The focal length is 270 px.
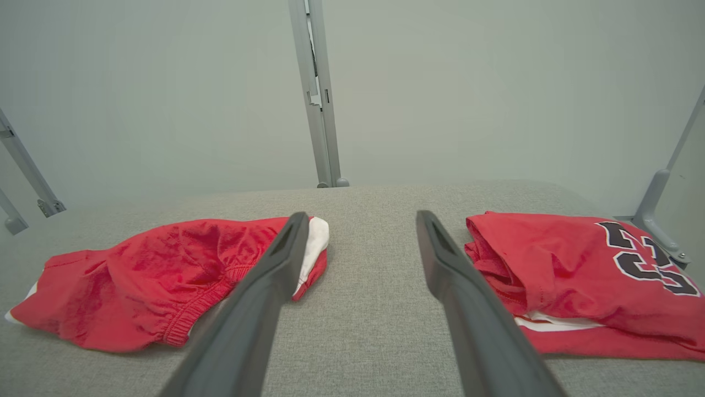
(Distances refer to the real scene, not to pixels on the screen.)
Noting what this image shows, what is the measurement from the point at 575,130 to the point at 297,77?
751 millimetres

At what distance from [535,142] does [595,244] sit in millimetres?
559

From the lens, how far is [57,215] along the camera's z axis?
53.1 cm

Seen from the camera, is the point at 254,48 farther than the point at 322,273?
Yes

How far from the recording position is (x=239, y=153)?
80.6 centimetres

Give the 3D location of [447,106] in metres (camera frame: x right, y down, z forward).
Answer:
(0.254, -0.242, 0.710)

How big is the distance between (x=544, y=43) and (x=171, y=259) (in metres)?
0.850

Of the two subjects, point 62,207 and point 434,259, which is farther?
point 62,207

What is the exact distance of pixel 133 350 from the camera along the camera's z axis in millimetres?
235

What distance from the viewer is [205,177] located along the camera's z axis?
2.799ft

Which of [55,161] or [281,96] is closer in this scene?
[281,96]

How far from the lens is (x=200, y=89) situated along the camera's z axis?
0.722 metres

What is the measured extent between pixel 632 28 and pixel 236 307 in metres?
0.958

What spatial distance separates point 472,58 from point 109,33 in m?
0.922

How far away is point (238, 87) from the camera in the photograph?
2.349ft

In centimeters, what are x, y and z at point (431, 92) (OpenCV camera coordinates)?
(20.8, -27.3, 69.6)

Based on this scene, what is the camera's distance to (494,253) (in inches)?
11.08

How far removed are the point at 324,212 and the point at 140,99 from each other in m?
0.700

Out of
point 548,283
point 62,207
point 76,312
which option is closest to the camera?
point 548,283

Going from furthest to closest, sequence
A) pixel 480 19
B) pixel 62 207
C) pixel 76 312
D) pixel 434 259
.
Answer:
pixel 62 207 > pixel 480 19 > pixel 76 312 > pixel 434 259

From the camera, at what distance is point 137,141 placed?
80.8 cm

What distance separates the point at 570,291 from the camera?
0.229m

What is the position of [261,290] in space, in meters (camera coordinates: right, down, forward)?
(-0.025, 0.025, 0.075)
